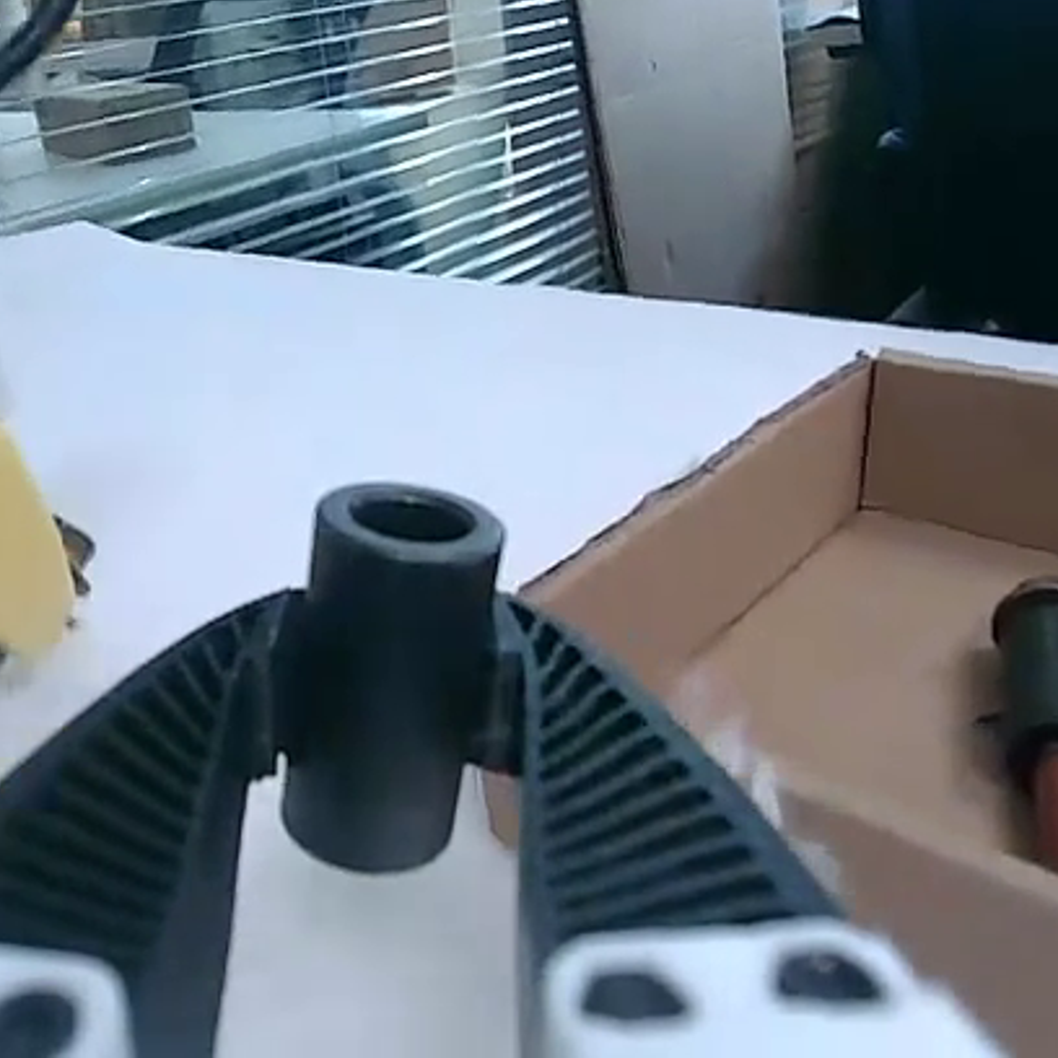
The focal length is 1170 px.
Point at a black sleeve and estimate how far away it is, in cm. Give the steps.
Location: (400, 706)
Edge pixels: (399, 483), (399, 872)
Size in pixels = 872 - 483 = 389 px
Actual size ≈ 3.9 cm
Depth = focal length × actual size / size in pixels = 1170 × 3.9 / 389 = 11.7 cm
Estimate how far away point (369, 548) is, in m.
0.109
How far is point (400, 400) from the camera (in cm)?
40.0
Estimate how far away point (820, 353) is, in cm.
39.6
